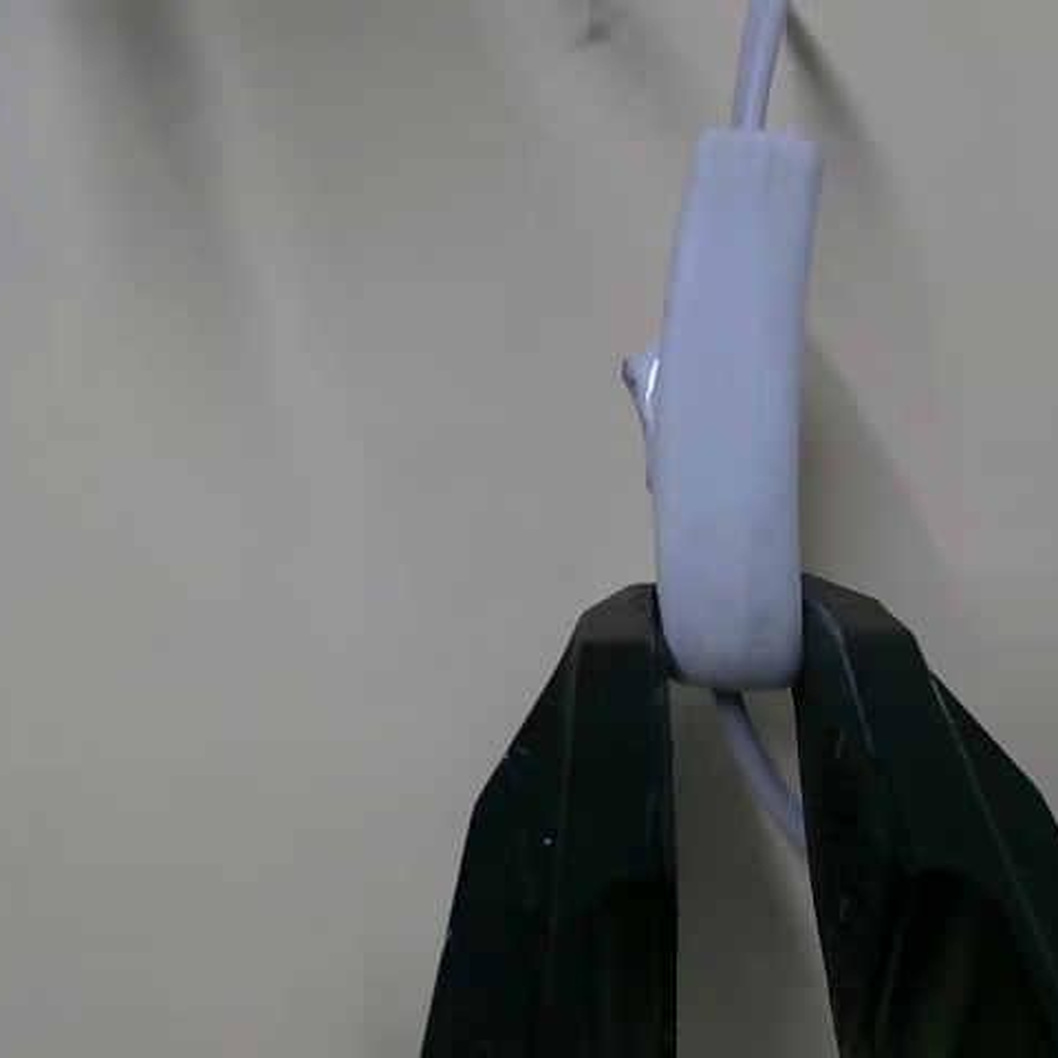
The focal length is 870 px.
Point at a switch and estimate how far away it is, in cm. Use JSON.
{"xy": [730, 395], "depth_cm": 8.3}
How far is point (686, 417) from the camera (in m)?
0.084
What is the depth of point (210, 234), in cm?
15.6
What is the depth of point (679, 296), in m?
0.087
